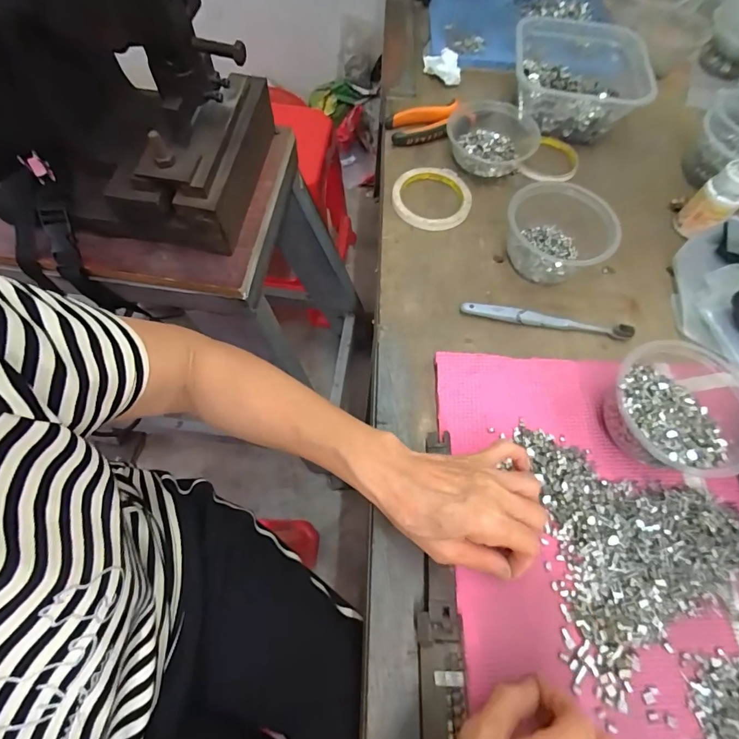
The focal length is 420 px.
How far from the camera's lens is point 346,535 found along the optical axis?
102.2 centimetres

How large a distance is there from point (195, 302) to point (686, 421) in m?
0.54

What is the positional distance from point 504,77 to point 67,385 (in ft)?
2.34

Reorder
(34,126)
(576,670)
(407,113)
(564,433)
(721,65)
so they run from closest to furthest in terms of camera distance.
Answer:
(576,670), (564,433), (34,126), (407,113), (721,65)

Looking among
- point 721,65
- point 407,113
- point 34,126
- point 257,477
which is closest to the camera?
point 34,126

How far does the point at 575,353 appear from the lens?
44.5 cm

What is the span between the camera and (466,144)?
0.54 metres

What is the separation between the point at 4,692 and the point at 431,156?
2.034ft

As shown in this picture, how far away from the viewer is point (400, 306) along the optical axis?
17.76 inches

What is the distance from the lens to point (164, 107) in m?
0.43

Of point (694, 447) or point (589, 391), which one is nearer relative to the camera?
point (694, 447)

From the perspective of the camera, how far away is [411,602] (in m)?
0.34

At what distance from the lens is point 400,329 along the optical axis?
0.44 meters

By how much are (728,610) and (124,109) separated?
71.2 centimetres

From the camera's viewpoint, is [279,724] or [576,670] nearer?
[576,670]

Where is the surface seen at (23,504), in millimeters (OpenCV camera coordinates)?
(-176, 68, 213)

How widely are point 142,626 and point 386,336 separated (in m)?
0.32

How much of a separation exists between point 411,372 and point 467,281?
0.423ft

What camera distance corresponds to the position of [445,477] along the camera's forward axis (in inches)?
12.15

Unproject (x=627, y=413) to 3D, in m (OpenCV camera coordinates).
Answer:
(0.212, 0.035, 0.344)

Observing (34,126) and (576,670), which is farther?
(34,126)

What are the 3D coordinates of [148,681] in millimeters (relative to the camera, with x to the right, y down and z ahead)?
(-169, 238, 324)

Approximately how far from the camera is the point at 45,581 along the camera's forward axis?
0.700 ft
